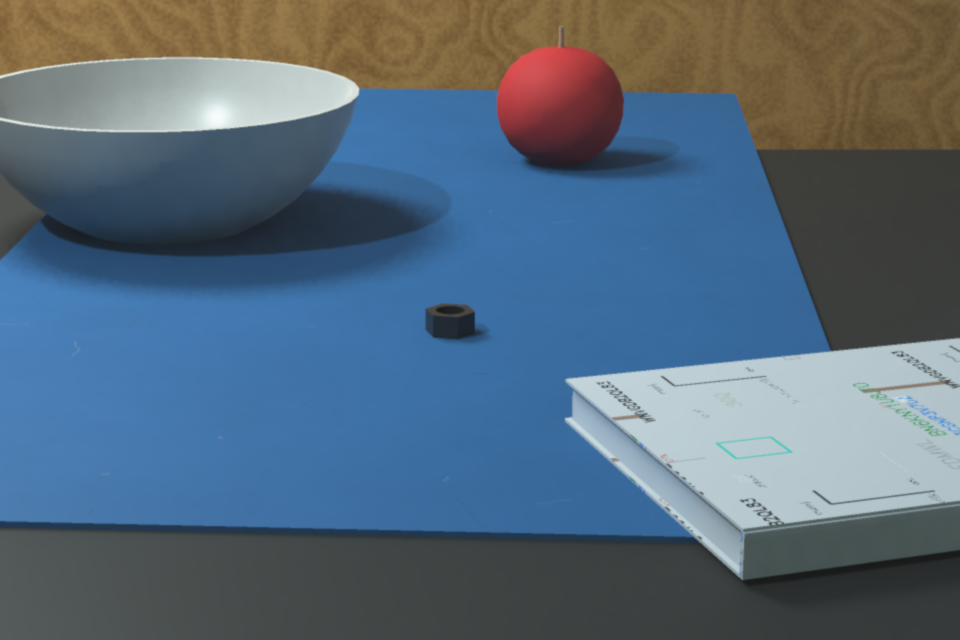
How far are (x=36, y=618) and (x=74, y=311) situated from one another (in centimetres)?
27.0

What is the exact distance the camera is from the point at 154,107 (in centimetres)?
99.1

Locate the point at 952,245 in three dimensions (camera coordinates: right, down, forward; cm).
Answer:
(20.2, -3.2, 91.2)

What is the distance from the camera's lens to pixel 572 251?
891 mm

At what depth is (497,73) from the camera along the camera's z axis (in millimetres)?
1438

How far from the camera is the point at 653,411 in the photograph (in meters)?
0.656

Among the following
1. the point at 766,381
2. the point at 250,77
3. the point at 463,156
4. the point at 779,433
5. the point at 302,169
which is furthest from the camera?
the point at 463,156

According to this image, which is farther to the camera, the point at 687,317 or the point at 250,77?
the point at 250,77

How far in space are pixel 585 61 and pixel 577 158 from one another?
0.153 ft

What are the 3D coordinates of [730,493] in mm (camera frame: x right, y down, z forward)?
(69, 48, 591)

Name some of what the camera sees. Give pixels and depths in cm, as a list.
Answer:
- nut [450, 321]: 77.1 cm

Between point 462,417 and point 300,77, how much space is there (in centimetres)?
32.5

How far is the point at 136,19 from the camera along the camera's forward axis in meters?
1.420

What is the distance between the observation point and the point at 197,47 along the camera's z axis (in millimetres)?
1427

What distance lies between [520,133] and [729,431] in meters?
0.409

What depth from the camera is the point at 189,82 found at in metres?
0.994

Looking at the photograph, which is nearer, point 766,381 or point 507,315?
point 766,381

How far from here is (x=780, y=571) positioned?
1.879 ft
